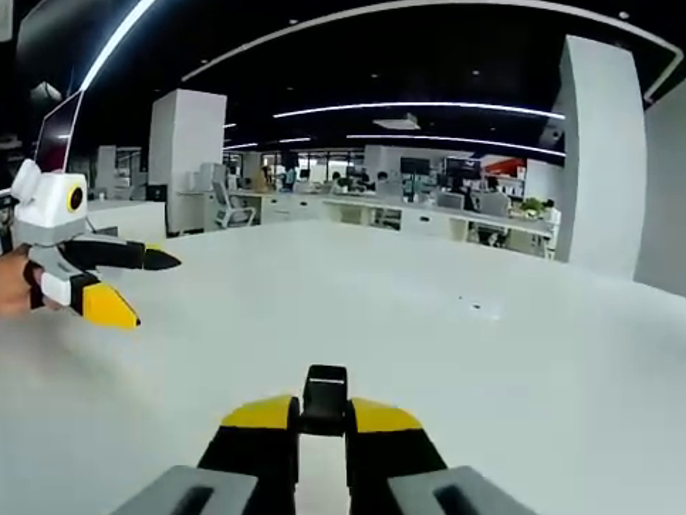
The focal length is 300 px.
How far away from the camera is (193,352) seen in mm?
222

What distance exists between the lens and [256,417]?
8.6 cm

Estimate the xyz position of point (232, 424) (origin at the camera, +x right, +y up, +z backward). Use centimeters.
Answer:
(-3.5, -5.3, -7.8)

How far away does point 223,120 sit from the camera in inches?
177.68

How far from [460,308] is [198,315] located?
31.8 cm

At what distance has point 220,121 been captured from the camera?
4.48 meters

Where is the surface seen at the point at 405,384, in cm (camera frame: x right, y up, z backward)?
(4.8, -9.5, -20.6)

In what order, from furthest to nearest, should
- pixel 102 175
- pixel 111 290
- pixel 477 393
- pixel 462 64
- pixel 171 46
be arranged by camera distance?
pixel 102 175
pixel 462 64
pixel 171 46
pixel 477 393
pixel 111 290

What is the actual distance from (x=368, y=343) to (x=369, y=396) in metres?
0.08

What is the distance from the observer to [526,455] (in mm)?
125

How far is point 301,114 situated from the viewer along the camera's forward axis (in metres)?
5.02

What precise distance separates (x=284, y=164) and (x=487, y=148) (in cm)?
387.7

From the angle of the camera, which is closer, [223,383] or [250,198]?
[223,383]

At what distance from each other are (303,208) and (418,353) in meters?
2.77

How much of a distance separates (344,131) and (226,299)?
5206mm

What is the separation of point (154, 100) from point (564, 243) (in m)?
6.45

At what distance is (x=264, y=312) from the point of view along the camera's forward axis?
316mm

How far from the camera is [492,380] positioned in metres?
0.21

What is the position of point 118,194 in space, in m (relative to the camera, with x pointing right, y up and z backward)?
(-4.274, 1.274, -4.401)

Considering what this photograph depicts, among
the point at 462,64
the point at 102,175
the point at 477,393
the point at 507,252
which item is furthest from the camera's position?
the point at 102,175

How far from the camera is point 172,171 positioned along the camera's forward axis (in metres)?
3.97

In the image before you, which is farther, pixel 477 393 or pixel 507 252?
pixel 507 252

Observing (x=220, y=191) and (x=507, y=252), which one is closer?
(x=507, y=252)
